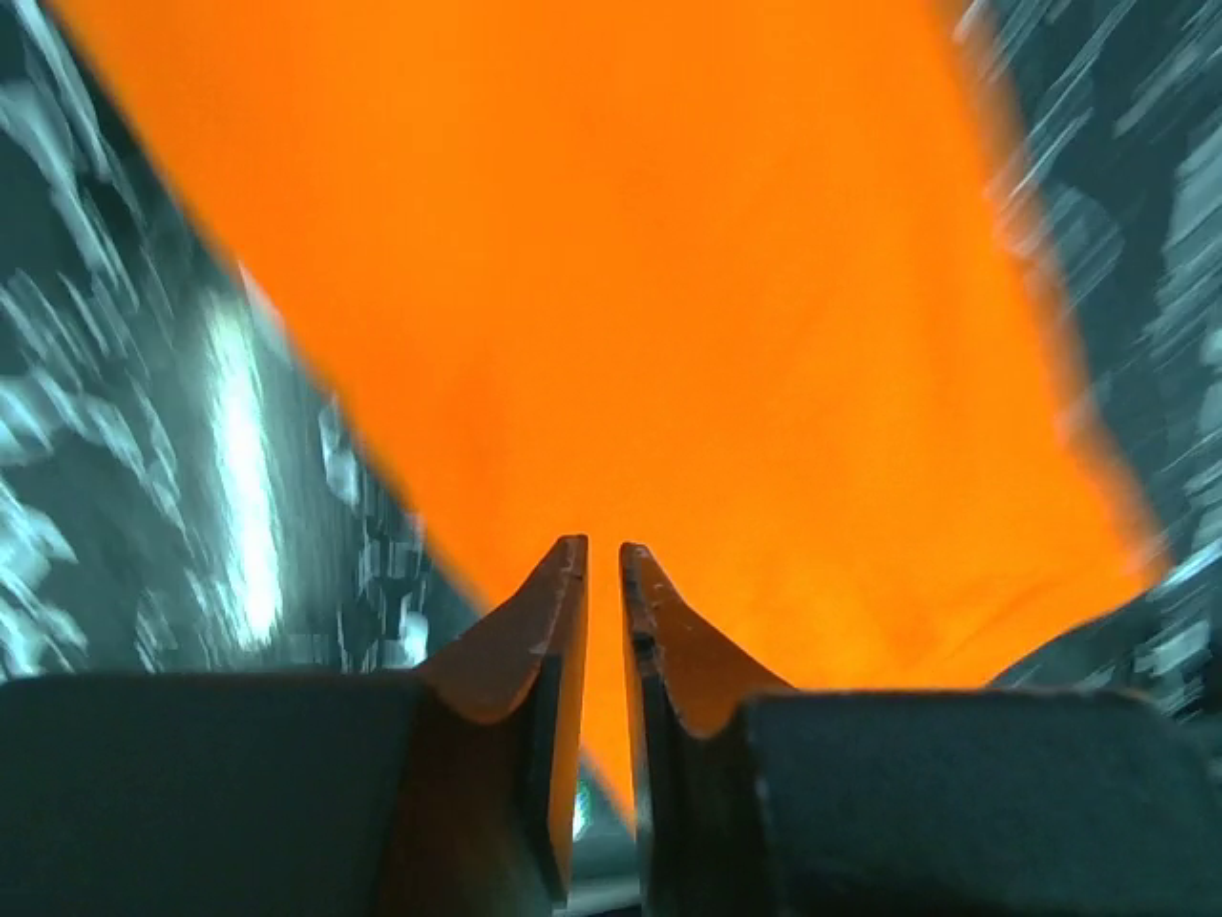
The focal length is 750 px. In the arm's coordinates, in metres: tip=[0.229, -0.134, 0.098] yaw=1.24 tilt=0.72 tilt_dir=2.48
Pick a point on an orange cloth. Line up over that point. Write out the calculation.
Orange cloth: pixel (652, 272)
Spot straight below the gripper: (536, 483)
Gap right in the image: about 0.033 m
Gap up in the image: about 0.062 m
Image right, in the arm's axes = (cos(yaw), sin(yaw)) = (cos(1.24), sin(1.24)) = (0.325, 0.946)
Image up, in the arm's axes = (-sin(yaw), cos(yaw)) = (-0.946, 0.325)
Move = gap right * image right + gap up * image up = 0.033 * (0.325, 0.946) + 0.062 * (-0.946, 0.325) = (-0.048, 0.051) m
New position = tip + move = (0.229, -0.134) + (-0.048, 0.051) = (0.181, -0.083) m
Distance to move = sqrt((-0.048)^2 + 0.051^2) = 0.070 m
Lined up already (within 0.02 m)? 0.070 >= 0.02, so no
